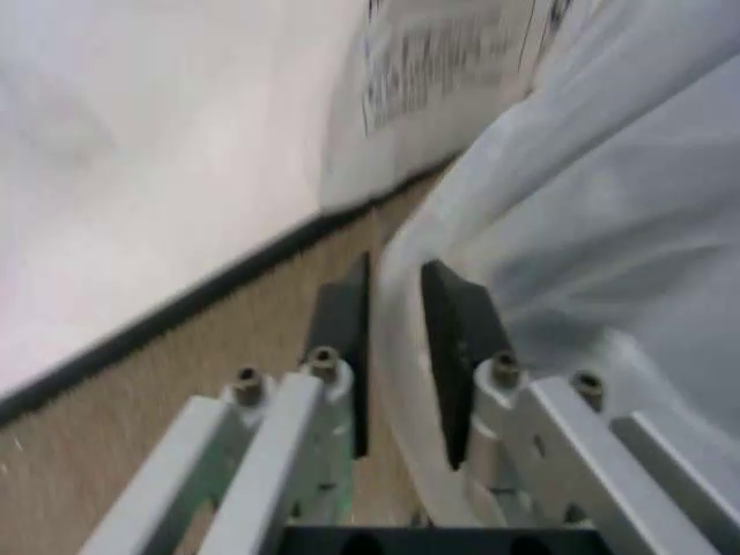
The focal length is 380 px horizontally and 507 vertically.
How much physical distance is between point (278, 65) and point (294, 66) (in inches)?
0.60

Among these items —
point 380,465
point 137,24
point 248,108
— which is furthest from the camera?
point 380,465

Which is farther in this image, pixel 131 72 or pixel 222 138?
pixel 222 138

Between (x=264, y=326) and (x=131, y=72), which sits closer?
(x=131, y=72)

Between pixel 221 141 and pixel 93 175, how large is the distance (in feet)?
0.35

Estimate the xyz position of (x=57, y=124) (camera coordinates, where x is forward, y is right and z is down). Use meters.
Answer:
(0.272, -0.229, -0.086)

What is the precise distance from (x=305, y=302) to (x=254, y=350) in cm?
9.1

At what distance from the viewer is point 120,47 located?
0.26 m

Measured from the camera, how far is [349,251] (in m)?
0.59

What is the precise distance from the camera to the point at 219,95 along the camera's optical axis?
0.32 metres

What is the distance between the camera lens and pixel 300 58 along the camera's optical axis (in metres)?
0.34

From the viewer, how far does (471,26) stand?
1.169 feet

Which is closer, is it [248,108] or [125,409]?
[248,108]

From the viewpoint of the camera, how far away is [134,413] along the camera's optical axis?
0.52 meters

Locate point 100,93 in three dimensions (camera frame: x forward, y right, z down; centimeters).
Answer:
(27.3, -19.8, -10.4)

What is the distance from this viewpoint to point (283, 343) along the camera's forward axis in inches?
21.60

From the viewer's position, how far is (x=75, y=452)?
1.669ft

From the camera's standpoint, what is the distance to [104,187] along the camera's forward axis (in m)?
0.33

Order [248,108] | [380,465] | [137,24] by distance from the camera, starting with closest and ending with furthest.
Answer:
[137,24]
[248,108]
[380,465]

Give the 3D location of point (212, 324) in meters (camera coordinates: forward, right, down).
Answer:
(0.555, -0.232, 0.048)

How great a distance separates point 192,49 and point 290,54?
8.2cm

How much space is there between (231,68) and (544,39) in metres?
0.33

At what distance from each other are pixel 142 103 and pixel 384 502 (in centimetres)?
42.8
